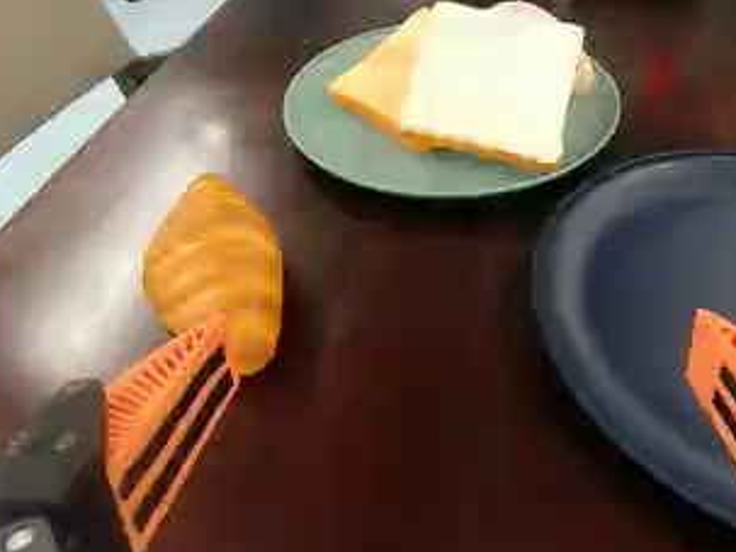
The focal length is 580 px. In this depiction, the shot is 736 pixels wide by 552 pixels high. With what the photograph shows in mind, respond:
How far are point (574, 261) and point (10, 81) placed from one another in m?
0.640

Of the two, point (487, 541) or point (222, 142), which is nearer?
point (487, 541)

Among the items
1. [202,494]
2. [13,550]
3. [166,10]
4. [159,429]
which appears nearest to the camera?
[13,550]

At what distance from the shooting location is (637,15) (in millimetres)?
540

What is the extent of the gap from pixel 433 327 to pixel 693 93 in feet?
1.043

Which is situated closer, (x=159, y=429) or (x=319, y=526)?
(x=159, y=429)

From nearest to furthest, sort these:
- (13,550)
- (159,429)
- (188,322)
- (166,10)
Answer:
(13,550) → (159,429) → (188,322) → (166,10)

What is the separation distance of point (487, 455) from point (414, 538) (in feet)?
0.145

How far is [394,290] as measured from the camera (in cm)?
32.4

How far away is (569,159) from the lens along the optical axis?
14.60 inches

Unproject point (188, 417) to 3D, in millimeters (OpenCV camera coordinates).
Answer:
(-46, 36, 165)

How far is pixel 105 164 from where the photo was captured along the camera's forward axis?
1.451 ft

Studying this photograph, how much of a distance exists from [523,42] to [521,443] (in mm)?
270

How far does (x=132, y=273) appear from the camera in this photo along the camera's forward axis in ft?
1.180

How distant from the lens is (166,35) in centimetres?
243.6

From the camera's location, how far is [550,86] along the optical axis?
14.45 inches

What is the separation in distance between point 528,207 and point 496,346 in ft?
0.363

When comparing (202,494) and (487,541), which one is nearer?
(487,541)

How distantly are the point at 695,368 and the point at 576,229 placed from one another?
0.529 feet

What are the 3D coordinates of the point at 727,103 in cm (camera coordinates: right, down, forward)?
(28.9, -13.8, 41.6)

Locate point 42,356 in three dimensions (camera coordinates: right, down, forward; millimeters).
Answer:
(-161, 38, 325)

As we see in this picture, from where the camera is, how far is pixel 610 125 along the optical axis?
1.254 feet

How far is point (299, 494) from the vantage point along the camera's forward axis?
0.255 meters
